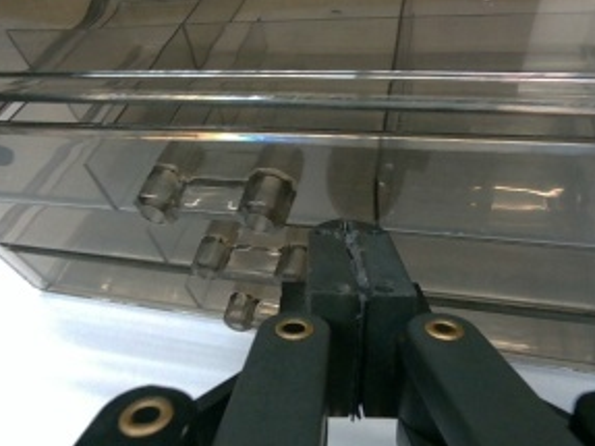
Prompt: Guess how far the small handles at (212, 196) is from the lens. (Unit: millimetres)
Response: Somewhere near 99 mm.

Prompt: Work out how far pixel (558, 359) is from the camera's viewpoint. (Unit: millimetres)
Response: Looks like 136 mm.

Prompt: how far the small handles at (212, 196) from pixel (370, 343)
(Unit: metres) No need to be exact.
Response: Around 0.05 m, point to point.

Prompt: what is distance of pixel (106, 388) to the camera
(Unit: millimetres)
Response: Pixel (106, 388) sits about 169 mm away.

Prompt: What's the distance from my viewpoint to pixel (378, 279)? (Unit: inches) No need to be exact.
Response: 3 in, roughly.

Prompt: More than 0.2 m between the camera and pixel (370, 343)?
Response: No.

